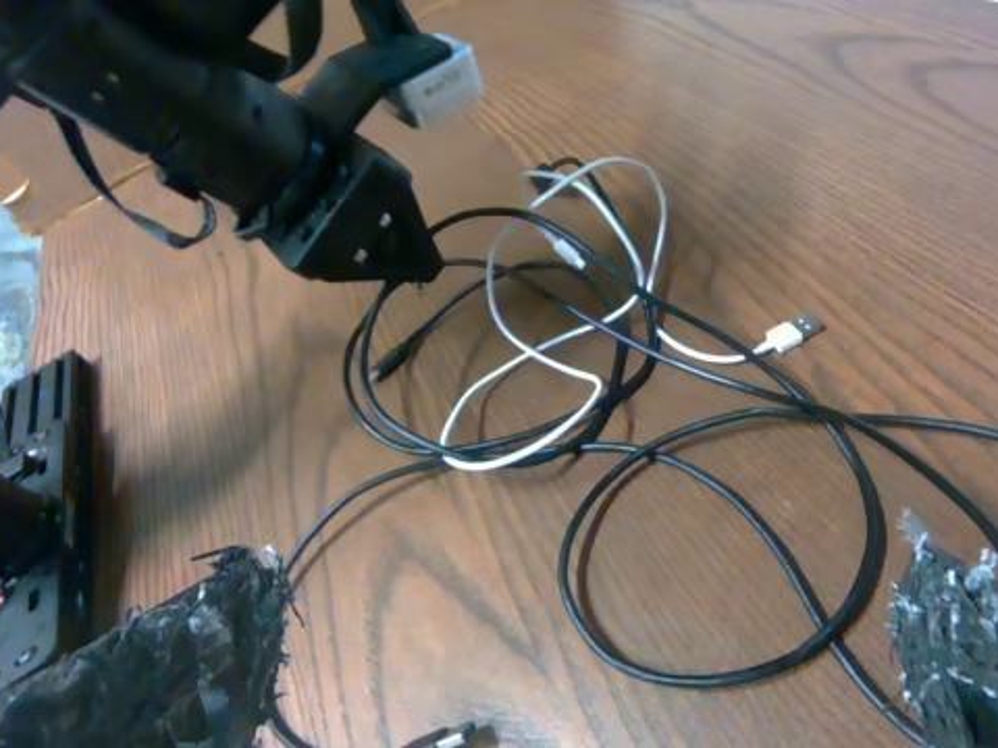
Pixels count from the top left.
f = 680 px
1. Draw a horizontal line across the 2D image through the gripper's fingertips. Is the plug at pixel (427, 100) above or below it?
Above.
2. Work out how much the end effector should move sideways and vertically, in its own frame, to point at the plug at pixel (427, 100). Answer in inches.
Left 2.7 in, then up 2.2 in.
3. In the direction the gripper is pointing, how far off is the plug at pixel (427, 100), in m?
~0.264 m.
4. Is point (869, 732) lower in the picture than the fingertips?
Yes.
